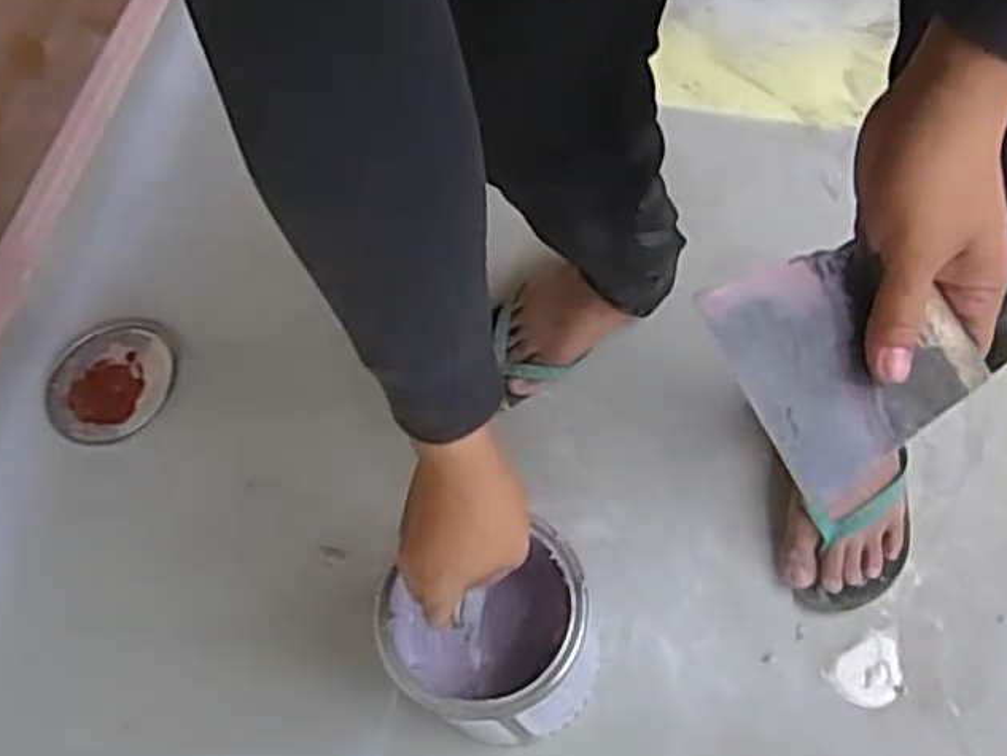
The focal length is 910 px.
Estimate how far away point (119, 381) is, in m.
1.04
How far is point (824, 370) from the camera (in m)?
0.42
